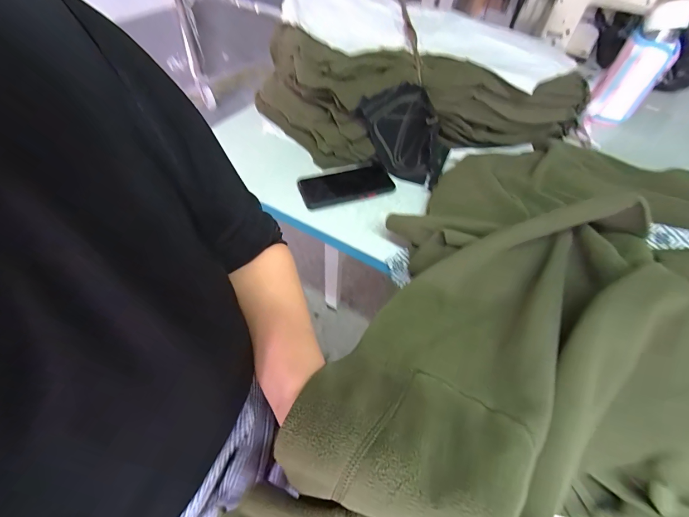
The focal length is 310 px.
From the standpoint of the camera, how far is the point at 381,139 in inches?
21.50

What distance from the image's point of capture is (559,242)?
1.052 feet

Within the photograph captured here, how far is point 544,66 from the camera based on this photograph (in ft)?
2.080

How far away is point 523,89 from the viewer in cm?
54.7

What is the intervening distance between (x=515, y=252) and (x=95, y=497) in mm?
381

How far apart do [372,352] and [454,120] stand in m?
0.481

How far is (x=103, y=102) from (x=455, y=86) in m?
0.546

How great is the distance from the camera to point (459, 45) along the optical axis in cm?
67.0

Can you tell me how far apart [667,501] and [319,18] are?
3.290ft

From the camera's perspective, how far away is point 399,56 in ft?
1.724

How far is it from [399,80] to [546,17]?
0.891 metres

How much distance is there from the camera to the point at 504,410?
0.730 feet

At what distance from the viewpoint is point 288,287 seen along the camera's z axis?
310 millimetres

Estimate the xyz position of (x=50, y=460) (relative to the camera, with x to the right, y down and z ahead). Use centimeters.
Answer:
(-15.3, 10.5, 16.3)

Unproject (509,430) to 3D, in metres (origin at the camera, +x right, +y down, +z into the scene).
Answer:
(0.109, 0.114, 0.206)

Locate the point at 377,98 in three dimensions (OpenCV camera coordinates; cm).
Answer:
(5.3, -26.1, 50.7)

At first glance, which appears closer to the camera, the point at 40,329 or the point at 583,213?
the point at 40,329

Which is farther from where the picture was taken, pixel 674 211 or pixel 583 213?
pixel 674 211

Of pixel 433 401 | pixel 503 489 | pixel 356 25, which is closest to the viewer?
pixel 503 489

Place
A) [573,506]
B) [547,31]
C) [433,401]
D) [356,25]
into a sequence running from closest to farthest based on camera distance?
[433,401] → [573,506] → [356,25] → [547,31]

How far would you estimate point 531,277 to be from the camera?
313 mm

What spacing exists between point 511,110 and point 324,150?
14.19 inches

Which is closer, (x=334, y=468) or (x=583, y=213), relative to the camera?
(x=334, y=468)
